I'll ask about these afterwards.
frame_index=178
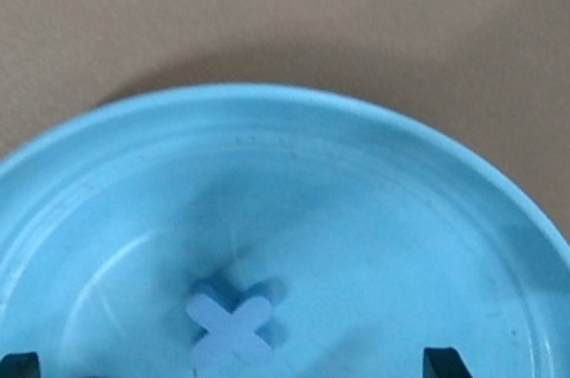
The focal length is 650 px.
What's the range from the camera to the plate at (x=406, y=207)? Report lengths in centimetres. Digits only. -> 17.4
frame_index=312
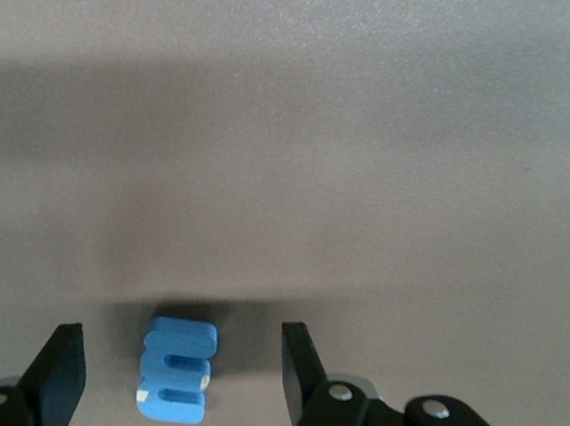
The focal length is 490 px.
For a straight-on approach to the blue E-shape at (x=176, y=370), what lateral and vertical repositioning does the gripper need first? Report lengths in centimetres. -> left: 0.1, down: 0.5
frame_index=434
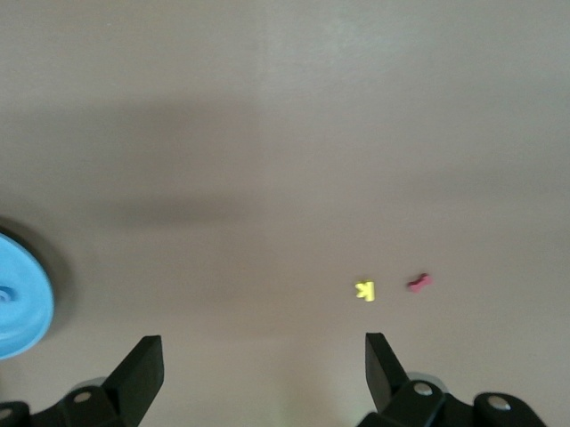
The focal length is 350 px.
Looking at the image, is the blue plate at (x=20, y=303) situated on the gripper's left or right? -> left
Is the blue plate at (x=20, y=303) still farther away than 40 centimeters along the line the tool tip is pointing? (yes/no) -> No.
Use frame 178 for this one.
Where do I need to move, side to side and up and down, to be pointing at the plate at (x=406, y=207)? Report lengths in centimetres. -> right: 4.6, up: 3.6
